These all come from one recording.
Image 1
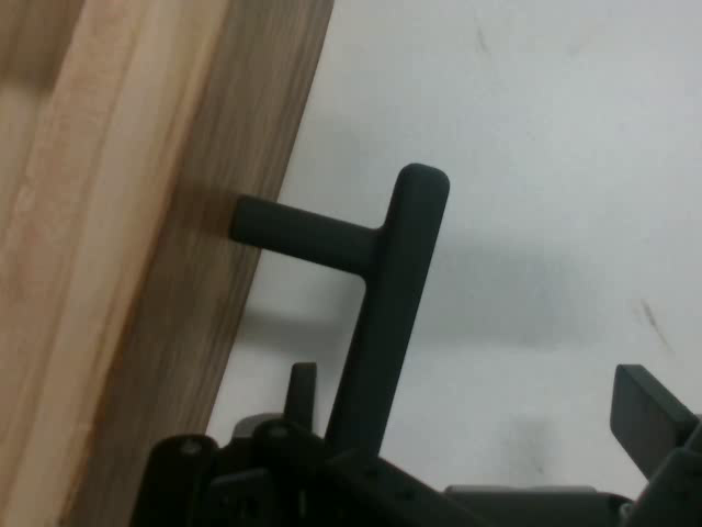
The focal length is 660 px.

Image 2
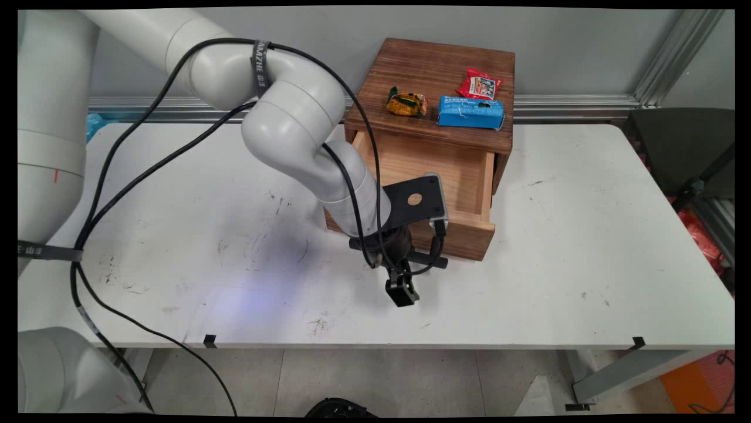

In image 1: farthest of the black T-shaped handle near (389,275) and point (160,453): The black T-shaped handle near (389,275)
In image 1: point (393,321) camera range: 0.16 meters
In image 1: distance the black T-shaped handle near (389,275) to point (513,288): 0.11 meters
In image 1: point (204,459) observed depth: 0.12 meters
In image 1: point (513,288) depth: 0.26 meters
